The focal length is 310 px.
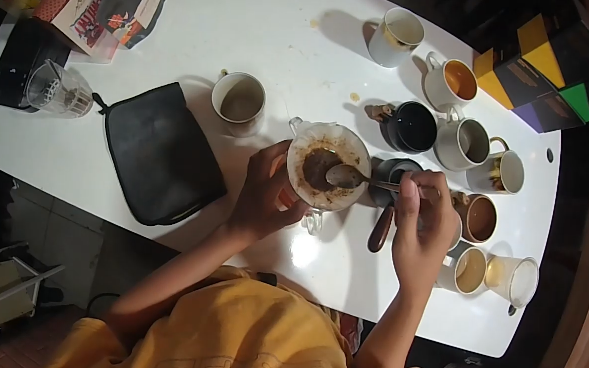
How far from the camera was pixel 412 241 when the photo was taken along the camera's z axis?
0.27m

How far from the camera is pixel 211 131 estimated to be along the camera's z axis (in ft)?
1.58

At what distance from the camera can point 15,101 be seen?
16.07 inches

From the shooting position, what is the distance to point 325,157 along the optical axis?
364mm

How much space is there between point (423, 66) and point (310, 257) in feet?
1.38

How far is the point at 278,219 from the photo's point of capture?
389 mm

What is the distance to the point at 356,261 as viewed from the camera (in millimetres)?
494

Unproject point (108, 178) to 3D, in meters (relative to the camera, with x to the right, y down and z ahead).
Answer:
(-0.315, -0.015, 0.454)

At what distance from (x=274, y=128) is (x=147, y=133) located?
215 millimetres

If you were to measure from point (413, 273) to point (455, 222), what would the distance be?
6.4 centimetres

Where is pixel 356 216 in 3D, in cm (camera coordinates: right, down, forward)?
(10.4, 5.1, 49.6)

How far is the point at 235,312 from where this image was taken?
322 mm

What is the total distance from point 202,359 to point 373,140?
0.42 metres

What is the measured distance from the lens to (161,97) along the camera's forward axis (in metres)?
0.48

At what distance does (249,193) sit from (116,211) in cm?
24.0

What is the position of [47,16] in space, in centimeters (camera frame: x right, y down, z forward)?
(-35.9, -28.6, 30.7)

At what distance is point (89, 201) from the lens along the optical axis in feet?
1.47
